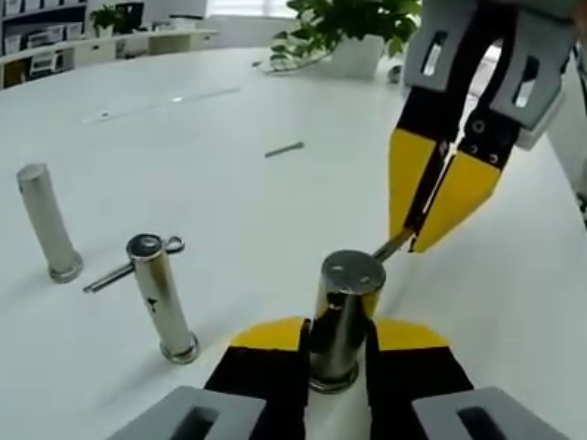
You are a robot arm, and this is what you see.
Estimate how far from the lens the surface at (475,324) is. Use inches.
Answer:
5.9
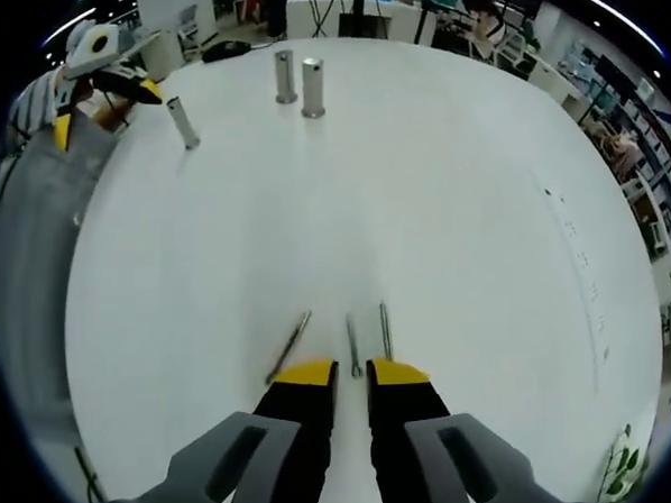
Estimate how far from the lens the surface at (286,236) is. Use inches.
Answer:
6.4
